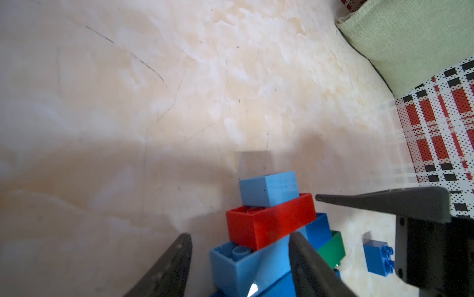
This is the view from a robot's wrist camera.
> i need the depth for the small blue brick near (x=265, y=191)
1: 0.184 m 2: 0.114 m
2
